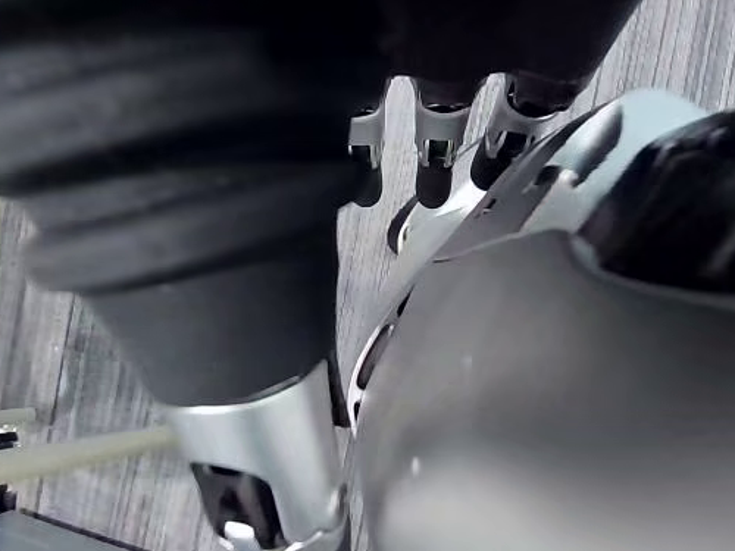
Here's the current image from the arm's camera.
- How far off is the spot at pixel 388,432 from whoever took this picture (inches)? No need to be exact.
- Approx. 4 in.
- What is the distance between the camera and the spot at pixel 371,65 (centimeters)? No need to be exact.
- Approx. 6 cm.
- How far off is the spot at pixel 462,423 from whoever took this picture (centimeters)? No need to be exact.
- Approx. 7 cm.
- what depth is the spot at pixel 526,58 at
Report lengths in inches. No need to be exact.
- Approx. 3 in.
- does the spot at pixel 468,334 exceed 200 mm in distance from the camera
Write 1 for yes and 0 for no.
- 0
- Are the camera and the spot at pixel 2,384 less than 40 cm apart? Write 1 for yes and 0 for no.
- 0
